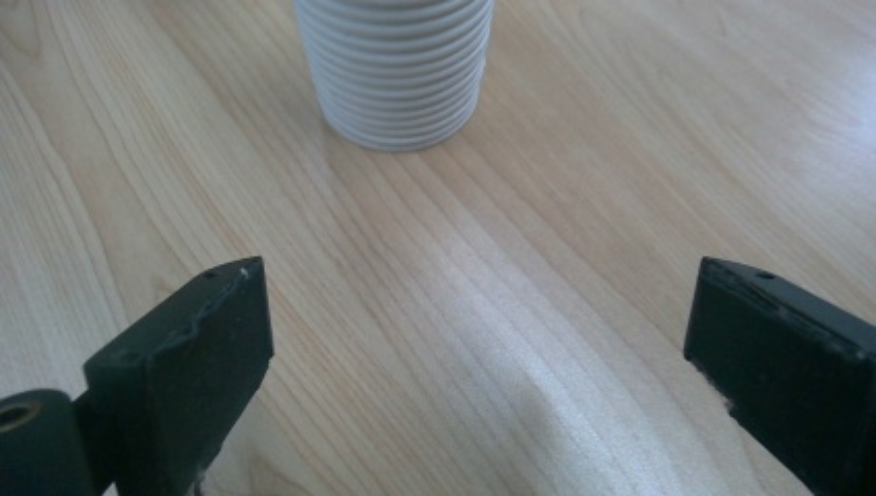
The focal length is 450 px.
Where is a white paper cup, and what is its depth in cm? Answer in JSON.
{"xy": [397, 50], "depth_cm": 14.3}
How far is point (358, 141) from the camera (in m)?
0.187
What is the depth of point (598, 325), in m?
0.160
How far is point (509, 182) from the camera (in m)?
0.185
